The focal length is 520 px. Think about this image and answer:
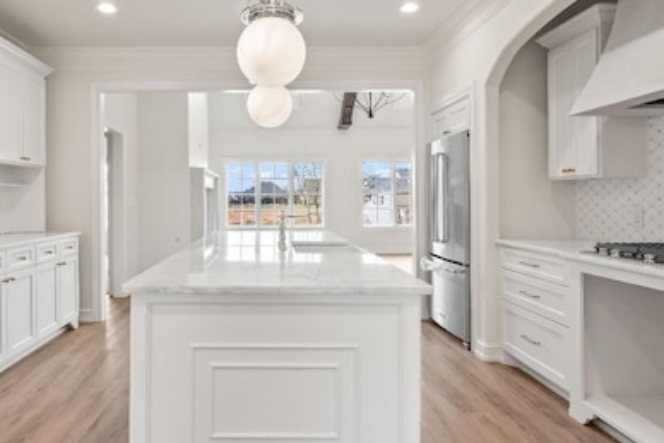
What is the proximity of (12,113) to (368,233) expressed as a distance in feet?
27.7

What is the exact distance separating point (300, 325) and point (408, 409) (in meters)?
0.49

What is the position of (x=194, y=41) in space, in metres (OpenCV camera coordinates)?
(-1.30, -1.69, 4.74)

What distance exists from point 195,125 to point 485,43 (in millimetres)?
4900

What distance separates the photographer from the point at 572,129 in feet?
12.4

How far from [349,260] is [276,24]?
1.15 meters

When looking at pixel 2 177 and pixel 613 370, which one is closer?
pixel 613 370

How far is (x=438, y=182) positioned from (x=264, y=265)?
2858 mm

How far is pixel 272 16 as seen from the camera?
2.36 m

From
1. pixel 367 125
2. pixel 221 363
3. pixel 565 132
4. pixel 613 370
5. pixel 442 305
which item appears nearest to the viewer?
pixel 221 363

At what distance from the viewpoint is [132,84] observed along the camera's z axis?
490cm

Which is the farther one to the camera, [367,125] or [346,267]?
[367,125]

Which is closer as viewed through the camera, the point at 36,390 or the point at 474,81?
the point at 36,390

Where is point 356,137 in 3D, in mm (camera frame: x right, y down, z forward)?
(505, -1860, 11570)

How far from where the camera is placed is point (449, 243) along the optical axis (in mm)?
4686

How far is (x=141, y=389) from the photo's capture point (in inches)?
72.2

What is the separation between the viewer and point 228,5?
3876 millimetres

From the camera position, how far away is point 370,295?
1896 mm

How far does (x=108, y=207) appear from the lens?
6.23 meters

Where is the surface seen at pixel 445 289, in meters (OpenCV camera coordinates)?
(0.99, 0.60, 4.81)

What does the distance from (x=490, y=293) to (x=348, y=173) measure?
7.61 meters

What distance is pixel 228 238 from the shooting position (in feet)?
12.3

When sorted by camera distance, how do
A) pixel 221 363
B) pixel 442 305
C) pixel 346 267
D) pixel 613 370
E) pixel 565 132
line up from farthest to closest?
pixel 442 305 > pixel 565 132 > pixel 613 370 > pixel 346 267 > pixel 221 363
